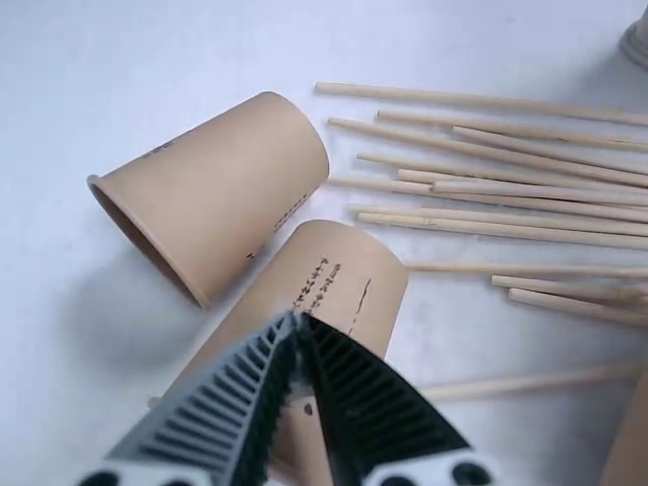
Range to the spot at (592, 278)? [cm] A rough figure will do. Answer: 19 cm
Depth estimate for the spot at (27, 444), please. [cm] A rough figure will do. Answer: 19 cm
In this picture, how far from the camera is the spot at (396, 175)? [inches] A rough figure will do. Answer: 9 in
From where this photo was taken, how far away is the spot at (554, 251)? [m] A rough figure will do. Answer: 0.20 m
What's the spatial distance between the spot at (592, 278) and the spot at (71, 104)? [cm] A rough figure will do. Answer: 28 cm
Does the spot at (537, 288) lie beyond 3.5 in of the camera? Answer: Yes
